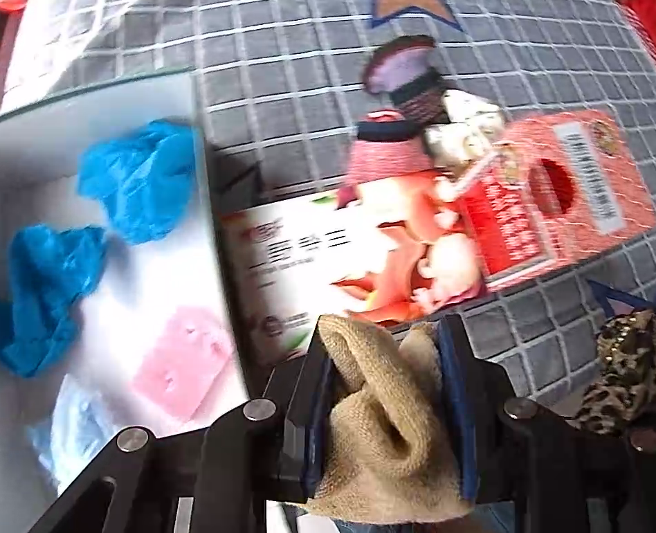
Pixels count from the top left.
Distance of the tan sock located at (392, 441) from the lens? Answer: 81 millimeters
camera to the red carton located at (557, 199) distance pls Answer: 178 millimeters
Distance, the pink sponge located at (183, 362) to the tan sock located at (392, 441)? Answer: 209 millimeters
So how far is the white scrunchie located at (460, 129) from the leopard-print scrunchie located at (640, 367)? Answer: 226 millimeters
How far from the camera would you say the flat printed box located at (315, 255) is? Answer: 245 millimeters
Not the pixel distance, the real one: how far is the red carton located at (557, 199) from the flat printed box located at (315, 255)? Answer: 135 millimeters
